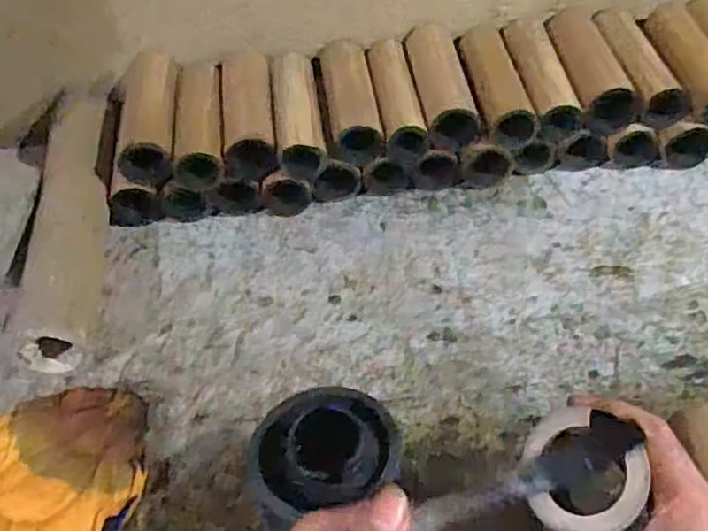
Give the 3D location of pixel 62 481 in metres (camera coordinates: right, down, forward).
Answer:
(-0.229, 0.170, 0.565)

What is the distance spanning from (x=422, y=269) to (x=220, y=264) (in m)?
0.213

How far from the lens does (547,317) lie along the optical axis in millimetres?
652

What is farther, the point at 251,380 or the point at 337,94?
the point at 337,94

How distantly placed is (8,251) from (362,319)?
0.367m

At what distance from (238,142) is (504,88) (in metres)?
0.288

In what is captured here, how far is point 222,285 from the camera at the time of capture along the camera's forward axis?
0.729m

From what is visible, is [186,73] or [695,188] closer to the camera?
[695,188]

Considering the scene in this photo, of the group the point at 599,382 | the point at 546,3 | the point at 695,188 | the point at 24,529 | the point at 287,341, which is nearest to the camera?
the point at 24,529

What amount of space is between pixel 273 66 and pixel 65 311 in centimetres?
37.0

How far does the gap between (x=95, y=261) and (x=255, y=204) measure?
182 millimetres

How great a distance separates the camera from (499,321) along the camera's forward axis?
25.78 inches

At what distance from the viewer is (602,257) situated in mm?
692

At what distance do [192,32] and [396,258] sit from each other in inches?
14.30

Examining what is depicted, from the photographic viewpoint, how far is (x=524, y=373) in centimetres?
60.8

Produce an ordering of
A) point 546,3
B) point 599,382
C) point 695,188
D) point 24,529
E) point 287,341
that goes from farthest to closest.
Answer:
1. point 546,3
2. point 695,188
3. point 287,341
4. point 599,382
5. point 24,529

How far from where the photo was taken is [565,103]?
728 mm

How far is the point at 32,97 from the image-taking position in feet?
2.964

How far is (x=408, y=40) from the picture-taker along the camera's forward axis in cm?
83.8

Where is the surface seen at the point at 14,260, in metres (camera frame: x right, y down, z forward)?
(-0.345, -0.005, 0.734)

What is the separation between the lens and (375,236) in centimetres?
75.3

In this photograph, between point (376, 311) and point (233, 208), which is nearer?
point (376, 311)

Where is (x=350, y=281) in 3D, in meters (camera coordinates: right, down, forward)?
(-0.004, 0.017, 0.714)
